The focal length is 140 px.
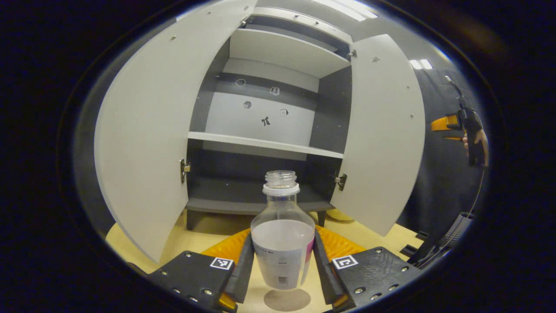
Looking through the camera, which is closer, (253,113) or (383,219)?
(383,219)

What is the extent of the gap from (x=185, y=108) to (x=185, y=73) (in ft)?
0.301

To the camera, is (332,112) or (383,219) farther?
(332,112)

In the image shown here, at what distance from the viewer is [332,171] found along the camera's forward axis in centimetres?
48.8

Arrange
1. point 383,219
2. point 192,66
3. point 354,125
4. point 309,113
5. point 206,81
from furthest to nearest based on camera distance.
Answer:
point 309,113 → point 354,125 → point 206,81 → point 383,219 → point 192,66

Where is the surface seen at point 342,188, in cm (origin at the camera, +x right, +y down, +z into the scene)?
(21.6, 11.7, 41.8)

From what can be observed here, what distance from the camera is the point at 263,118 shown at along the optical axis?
0.609 meters

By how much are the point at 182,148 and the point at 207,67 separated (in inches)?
10.11

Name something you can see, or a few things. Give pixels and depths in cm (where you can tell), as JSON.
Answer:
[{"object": "cabinet", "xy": [260, 143], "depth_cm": 34.2}, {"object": "round coaster", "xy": [287, 299]}, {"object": "wooden table", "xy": [208, 230], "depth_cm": 37.1}, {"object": "bottle", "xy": [282, 243], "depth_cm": 9.7}]

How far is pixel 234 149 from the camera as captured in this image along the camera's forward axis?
577mm

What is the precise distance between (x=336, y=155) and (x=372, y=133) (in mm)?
144

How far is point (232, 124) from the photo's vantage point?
0.575 meters

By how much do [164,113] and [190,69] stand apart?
0.392 ft

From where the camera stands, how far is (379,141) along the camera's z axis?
1.017ft

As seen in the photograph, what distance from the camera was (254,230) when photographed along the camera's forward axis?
4.35 inches

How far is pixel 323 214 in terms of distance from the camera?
18.58 inches

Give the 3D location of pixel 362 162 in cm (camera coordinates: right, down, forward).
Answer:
(25.4, 1.6, 36.2)

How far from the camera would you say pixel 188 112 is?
257 mm
